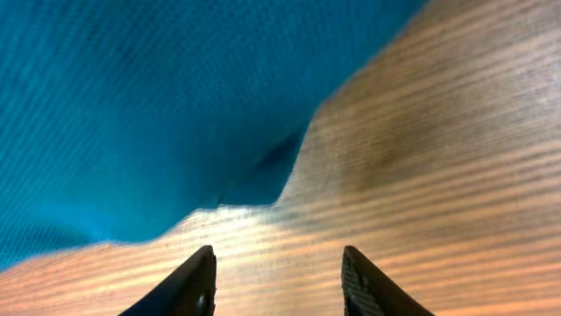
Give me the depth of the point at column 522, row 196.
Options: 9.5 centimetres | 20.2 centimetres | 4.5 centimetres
9.5 centimetres
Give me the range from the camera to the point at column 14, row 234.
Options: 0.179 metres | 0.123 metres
0.123 metres
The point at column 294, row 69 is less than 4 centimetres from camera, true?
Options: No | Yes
No
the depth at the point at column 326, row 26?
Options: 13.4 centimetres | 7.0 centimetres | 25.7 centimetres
7.0 centimetres
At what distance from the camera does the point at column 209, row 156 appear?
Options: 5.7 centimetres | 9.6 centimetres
9.6 centimetres
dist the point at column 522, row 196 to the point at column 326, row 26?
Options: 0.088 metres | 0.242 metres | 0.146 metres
0.088 metres
